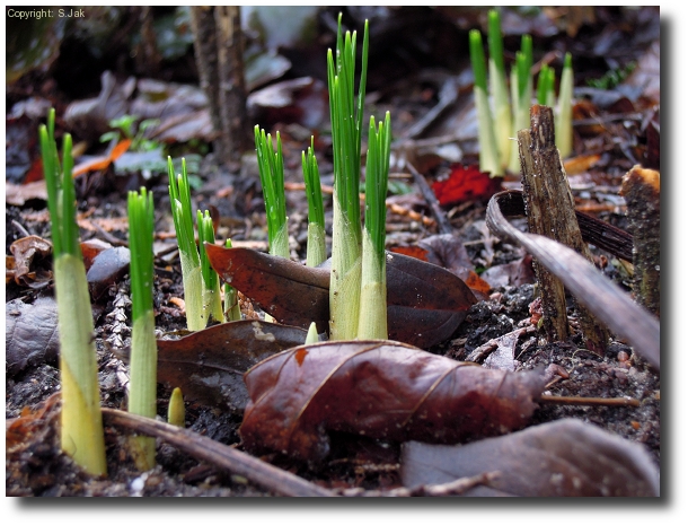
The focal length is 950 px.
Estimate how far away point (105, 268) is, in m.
0.363
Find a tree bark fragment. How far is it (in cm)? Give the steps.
Pixel: (554, 225)
Endpoints: (531, 107), (590, 349)
Apparent size = sqrt((590 - 531)^2 + (349 - 107)^2) = 249 px
Physical size ≈ 7.8 cm
Distance = focal length * physical size / apparent size = 950 * 7.8 / 249 = 29.8 cm
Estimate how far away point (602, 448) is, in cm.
23.7
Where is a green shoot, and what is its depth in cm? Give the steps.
Pixel: (72, 312)
Endpoints: (52, 108), (89, 471)
Apparent size = sqrt((89 - 52)^2 + (471 - 108)^2) = 365 px
Physical size ≈ 9.7 cm
Distance = focal length * physical size / apparent size = 950 * 9.7 / 365 = 25.2 cm
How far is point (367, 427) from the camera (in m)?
0.266
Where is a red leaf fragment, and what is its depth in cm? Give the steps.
Pixel: (379, 397)
Endpoints: (250, 400), (541, 391)
Apparent size = sqrt((541 - 250)^2 + (400 - 391)^2) = 291 px
Physical size ≈ 8.1 cm
Distance = focal length * physical size / apparent size = 950 * 8.1 / 291 = 26.4 cm
